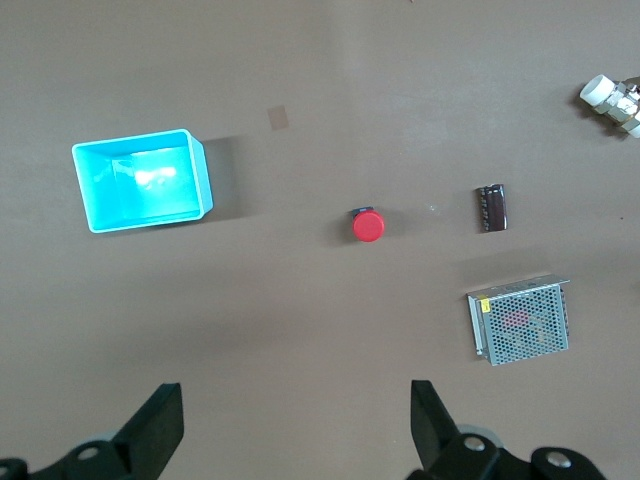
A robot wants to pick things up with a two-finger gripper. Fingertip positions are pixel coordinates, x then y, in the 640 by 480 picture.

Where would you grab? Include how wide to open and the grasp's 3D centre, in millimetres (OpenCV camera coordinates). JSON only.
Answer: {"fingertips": [[474, 209], [507, 205]], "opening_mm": 47, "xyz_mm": [232, -51, 534]}

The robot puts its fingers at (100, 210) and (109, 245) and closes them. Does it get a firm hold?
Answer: No

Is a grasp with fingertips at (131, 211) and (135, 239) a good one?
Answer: Yes

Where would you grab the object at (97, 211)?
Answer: [[139, 131], [144, 153]]

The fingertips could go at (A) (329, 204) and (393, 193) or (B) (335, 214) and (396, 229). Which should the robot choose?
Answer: B

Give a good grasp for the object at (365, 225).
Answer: [[350, 241], [381, 206]]

